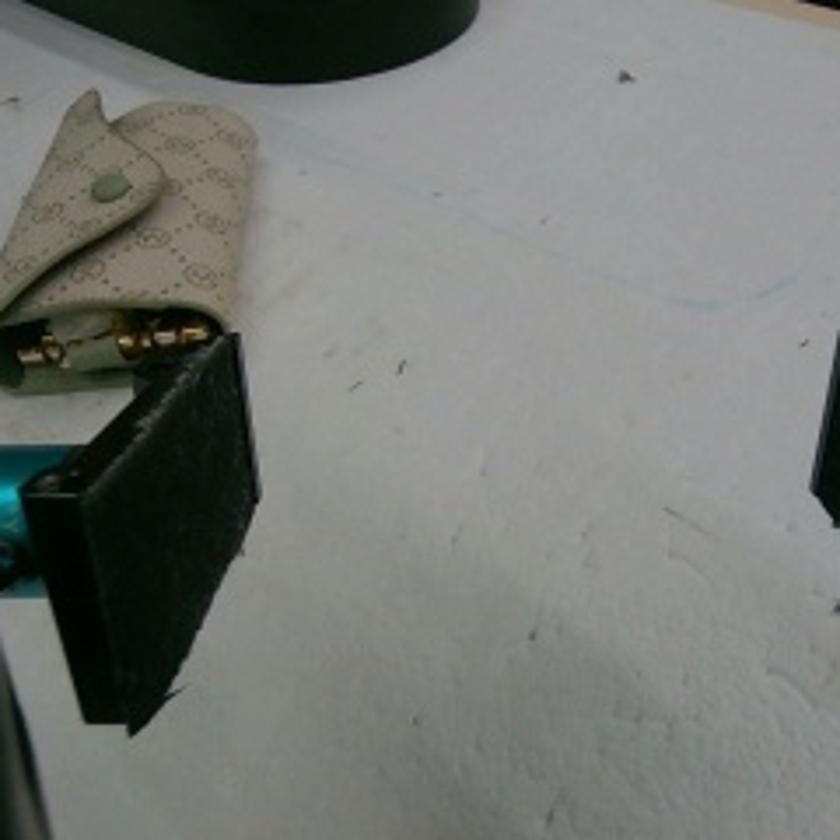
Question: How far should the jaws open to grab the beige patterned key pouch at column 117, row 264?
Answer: 5.8 cm.

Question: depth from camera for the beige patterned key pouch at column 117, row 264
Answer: 18.9 cm.

